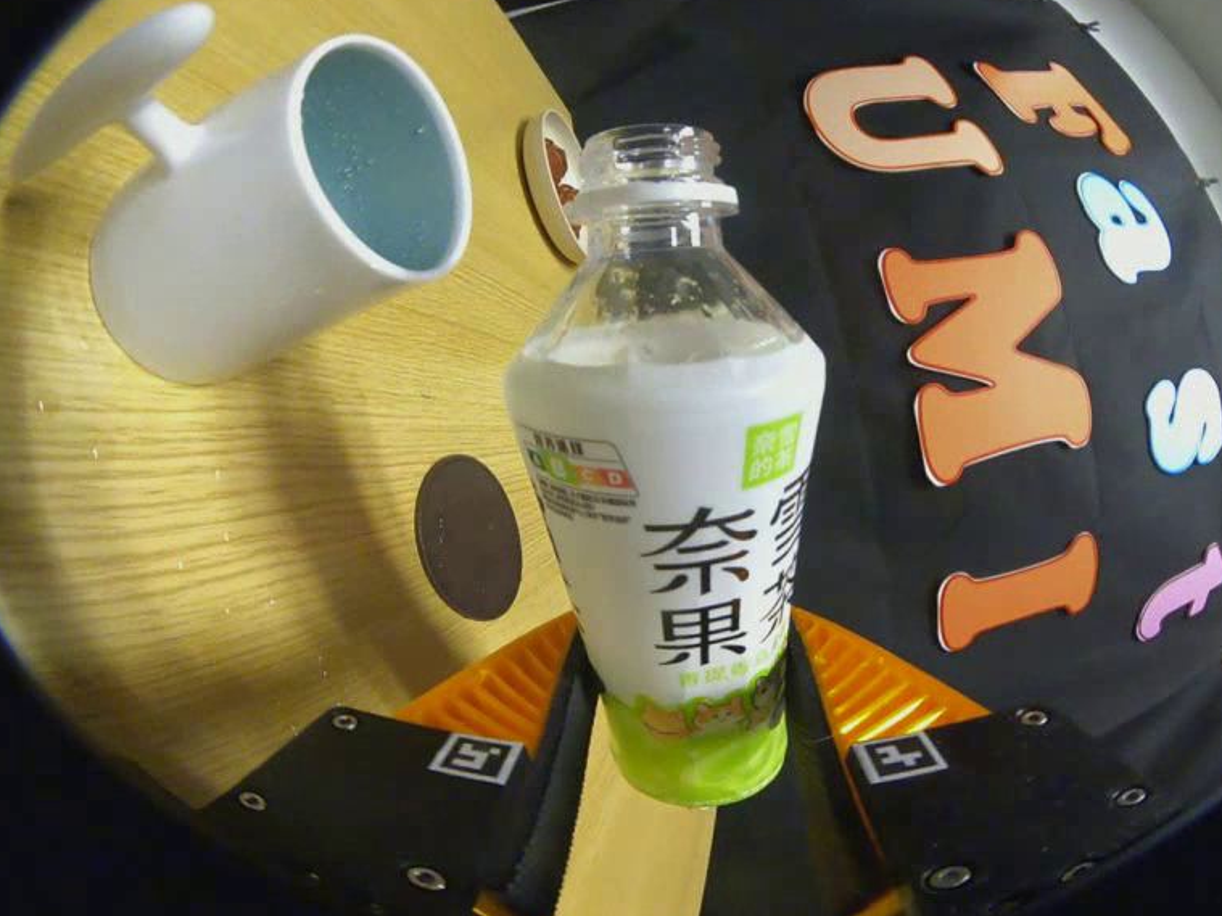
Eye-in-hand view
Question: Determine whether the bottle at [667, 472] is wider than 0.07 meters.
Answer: No.

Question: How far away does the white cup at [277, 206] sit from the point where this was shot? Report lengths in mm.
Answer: The depth is 60 millimeters.

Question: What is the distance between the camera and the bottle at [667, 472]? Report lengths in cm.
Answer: I'd estimate 7.6 centimeters.

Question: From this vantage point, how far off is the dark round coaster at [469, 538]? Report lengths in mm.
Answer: I'd estimate 255 millimeters.

